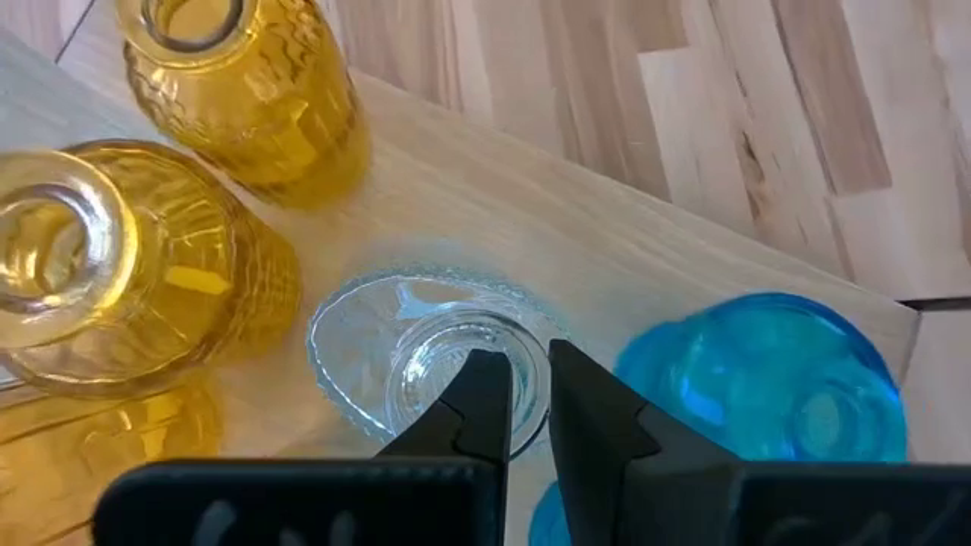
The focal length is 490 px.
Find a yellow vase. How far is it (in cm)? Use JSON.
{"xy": [240, 84], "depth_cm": 12.8}
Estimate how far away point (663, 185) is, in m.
0.272
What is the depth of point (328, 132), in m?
0.165
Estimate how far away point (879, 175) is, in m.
0.281
